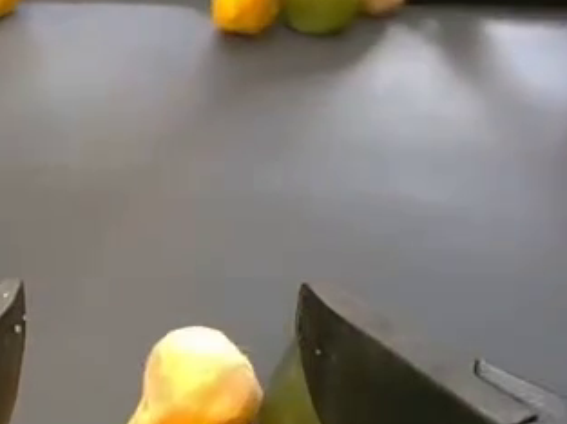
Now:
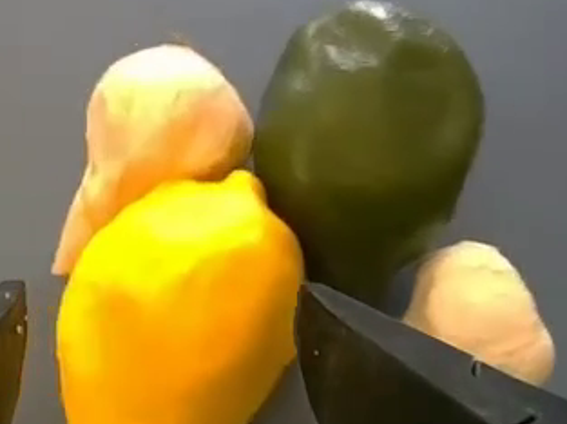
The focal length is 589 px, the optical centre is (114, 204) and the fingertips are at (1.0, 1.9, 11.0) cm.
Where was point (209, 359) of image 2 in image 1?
out of view
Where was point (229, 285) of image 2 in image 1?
out of view
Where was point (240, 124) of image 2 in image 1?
[252, 392]
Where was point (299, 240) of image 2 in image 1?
out of view
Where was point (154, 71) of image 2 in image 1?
[197, 346]
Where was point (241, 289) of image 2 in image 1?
out of view
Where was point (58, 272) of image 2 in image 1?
out of view
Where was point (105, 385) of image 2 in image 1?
out of view
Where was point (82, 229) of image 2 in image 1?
out of view
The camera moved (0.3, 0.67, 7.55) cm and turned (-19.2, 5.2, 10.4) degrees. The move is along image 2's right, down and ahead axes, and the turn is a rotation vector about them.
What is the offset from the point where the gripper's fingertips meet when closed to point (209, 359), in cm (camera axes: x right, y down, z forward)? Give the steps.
Match in image 1: out of view, so can't triangulate
Estimated depth ~ 10.9 cm
Right of the camera = (x - centre x) * depth / focal length = (209 - 114) * 10.9 / 589 = 1.8 cm
Down from the camera = (y - centre y) * depth / focal length = (359 - 204) * 10.9 / 589 = 2.9 cm
From the fingertips = (right, down, depth) - fingertips = (1.8, 2.9, 10.9) - (1.0, 1.9, 11.0) = (0.8, 1.0, -0.1) cm
Would closing now pinch that exact spot? yes
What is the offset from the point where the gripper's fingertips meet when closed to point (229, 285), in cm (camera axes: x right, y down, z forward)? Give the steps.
Match in image 1: out of view, so can't triangulate
Estimated depth ~ 11.2 cm
Right of the camera = (x - centre x) * depth / focal length = (229 - 114) * 11.2 / 589 = 2.2 cm
Down from the camera = (y - centre y) * depth / focal length = (285 - 204) * 11.2 / 589 = 1.5 cm
From the fingertips = (right, down, depth) - fingertips = (2.2, 1.5, 11.2) - (1.0, 1.9, 11.0) = (1.2, -0.4, 0.2) cm
Would closing now pinch that exact spot? yes
